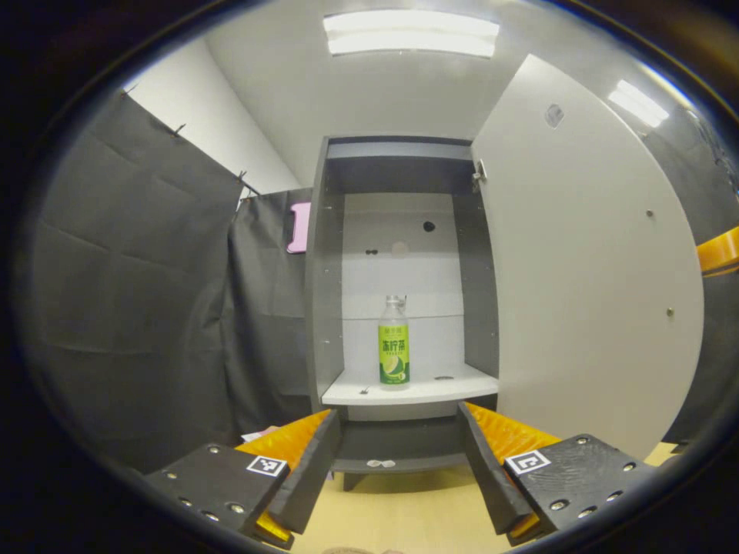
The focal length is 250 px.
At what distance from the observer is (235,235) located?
1258 mm

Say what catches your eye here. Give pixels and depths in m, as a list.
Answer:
- cabinet [325, 308]: 0.534 m
- bottle [393, 351]: 0.482 m

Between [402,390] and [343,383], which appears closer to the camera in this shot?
[402,390]

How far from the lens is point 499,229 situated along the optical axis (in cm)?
42.8

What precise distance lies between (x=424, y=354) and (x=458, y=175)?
60.9cm

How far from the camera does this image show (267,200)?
140.2cm

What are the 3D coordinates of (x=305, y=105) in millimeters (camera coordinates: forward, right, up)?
(1896, -724, 2006)

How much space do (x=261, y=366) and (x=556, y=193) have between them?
48.50 inches

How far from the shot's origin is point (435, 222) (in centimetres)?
78.4

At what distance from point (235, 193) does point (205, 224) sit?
1.272 feet

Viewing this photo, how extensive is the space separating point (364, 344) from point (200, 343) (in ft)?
2.592

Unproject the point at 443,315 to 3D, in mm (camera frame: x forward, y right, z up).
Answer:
(712, 224, -132)

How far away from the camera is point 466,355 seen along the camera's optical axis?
65.4cm

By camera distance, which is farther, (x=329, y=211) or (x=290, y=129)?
(x=290, y=129)

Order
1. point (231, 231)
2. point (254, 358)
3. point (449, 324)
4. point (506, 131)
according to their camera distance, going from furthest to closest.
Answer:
point (231, 231) > point (254, 358) > point (449, 324) > point (506, 131)

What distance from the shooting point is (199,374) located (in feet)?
2.684

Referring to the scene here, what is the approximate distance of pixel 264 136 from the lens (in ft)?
7.454

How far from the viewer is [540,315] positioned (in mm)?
298
